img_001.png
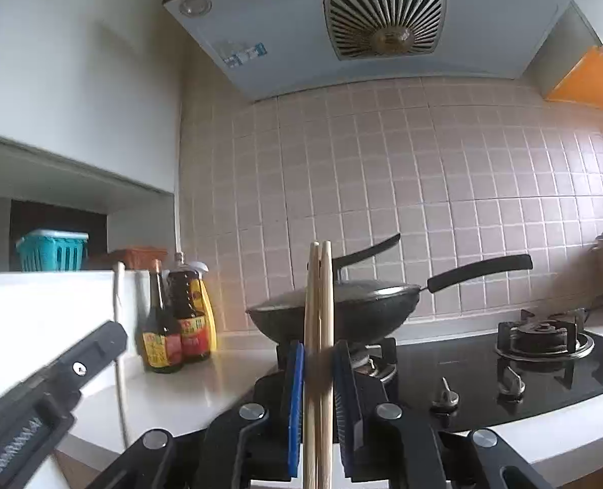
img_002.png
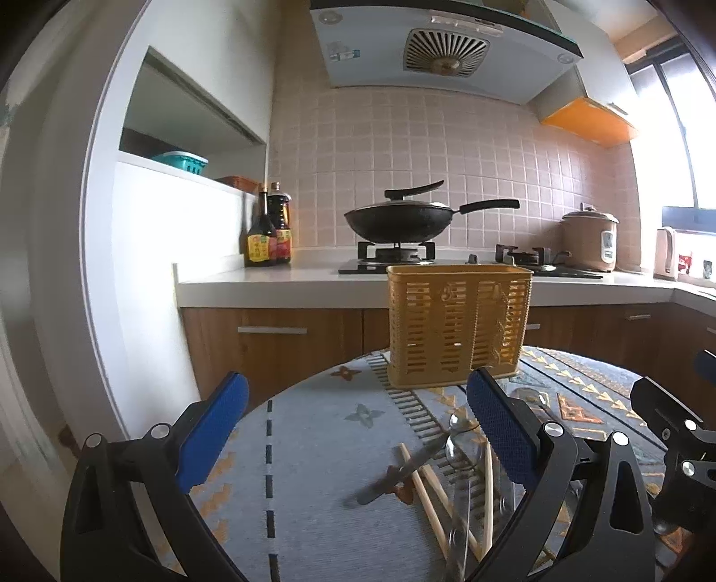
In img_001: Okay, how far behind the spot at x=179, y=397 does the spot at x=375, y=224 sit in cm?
32.3
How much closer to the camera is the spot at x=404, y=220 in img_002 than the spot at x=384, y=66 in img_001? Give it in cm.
14.0
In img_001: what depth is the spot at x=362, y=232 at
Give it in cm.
80.6
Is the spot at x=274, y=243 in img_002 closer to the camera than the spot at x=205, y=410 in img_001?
nope
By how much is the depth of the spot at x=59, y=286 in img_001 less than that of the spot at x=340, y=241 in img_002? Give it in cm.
57.5
